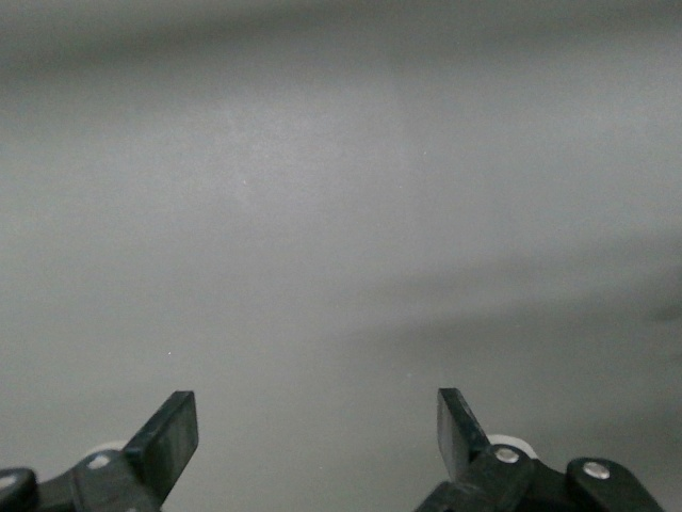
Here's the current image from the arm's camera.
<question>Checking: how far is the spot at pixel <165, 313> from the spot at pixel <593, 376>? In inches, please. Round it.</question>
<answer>Around 23 inches.</answer>
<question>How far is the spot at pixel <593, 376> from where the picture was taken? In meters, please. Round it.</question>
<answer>Depth: 0.56 meters.</answer>
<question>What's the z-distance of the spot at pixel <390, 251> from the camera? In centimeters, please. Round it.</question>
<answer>Roughly 53 centimeters.</answer>
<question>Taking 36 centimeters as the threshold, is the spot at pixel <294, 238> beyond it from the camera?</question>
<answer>yes</answer>
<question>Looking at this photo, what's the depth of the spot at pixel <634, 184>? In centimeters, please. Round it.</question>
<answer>I'd estimate 52 centimeters.</answer>
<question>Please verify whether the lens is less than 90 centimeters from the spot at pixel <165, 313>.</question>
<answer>yes</answer>
